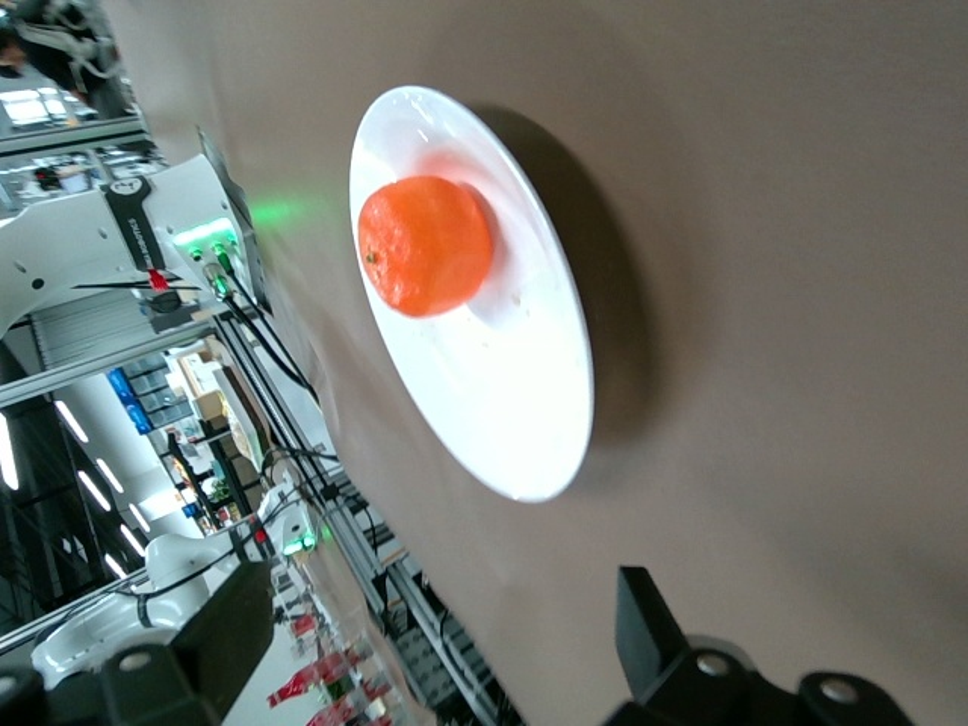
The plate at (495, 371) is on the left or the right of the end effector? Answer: Right, judging by the image.
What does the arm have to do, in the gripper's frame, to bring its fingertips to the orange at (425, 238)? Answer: It's 1.7cm to the left, 10.6cm up and 12.6cm forward.
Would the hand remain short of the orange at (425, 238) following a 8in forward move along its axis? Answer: no
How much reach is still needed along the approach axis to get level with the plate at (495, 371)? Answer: 17.8cm from the fingertips.
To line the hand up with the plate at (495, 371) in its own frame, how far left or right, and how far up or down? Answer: The in-plane displacement from the gripper axis to the plate at (495, 371) amounts to 1.7cm to the right and 3.6cm up.
